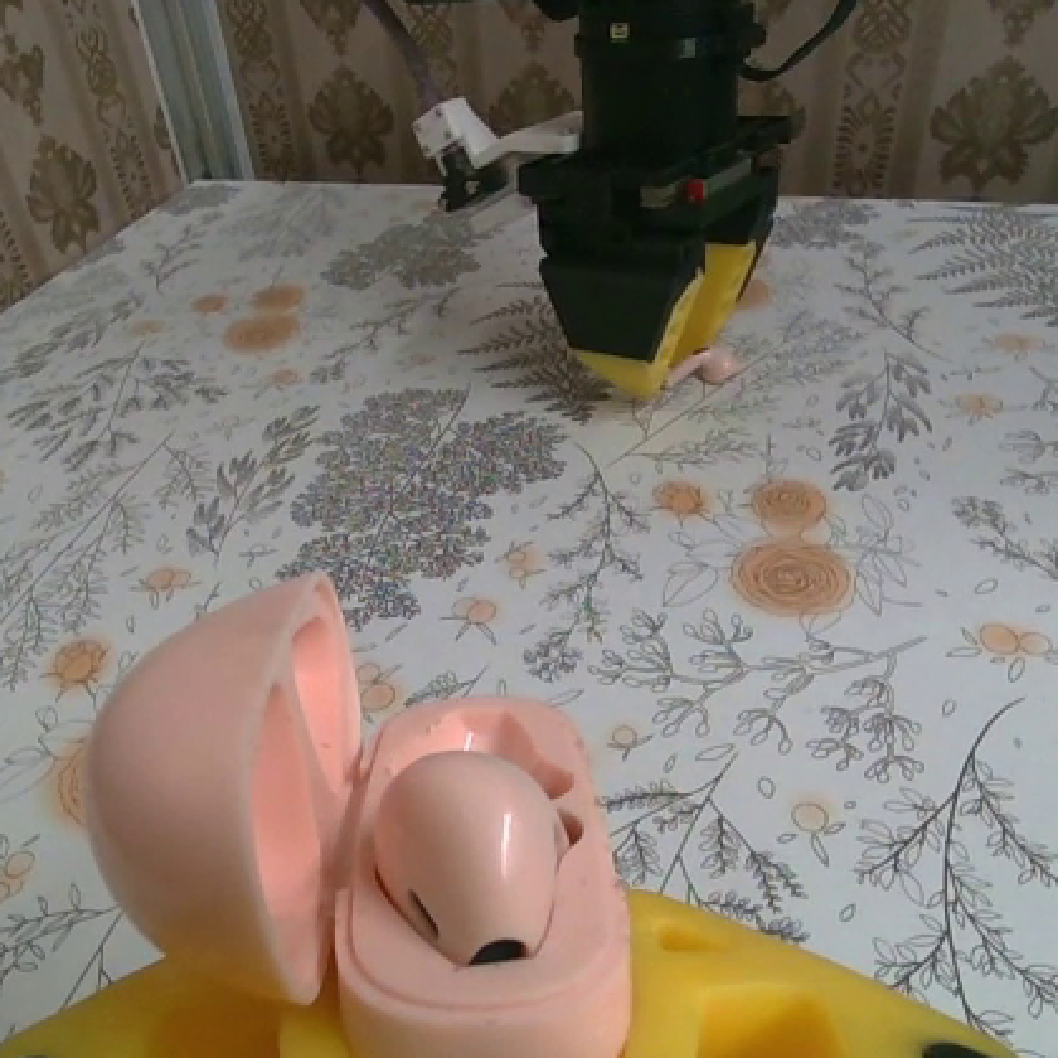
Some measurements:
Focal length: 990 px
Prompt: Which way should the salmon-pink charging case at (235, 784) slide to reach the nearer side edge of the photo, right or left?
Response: left

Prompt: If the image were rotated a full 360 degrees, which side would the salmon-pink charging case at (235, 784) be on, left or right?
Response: left

